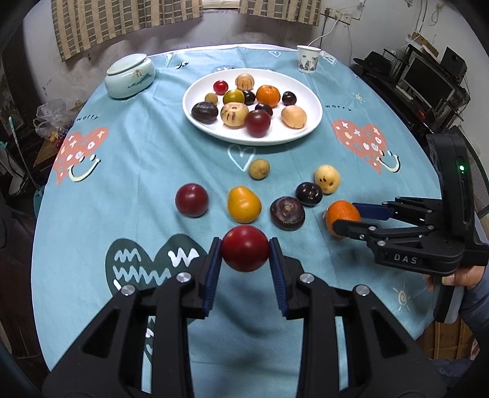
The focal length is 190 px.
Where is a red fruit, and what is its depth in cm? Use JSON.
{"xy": [245, 248], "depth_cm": 11.0}
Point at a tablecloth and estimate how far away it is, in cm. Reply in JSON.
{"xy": [146, 171], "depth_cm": 24.3}
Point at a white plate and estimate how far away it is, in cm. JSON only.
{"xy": [308, 100], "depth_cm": 32.5}
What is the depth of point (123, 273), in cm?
17.2
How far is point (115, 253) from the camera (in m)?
0.18
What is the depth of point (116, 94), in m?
0.32
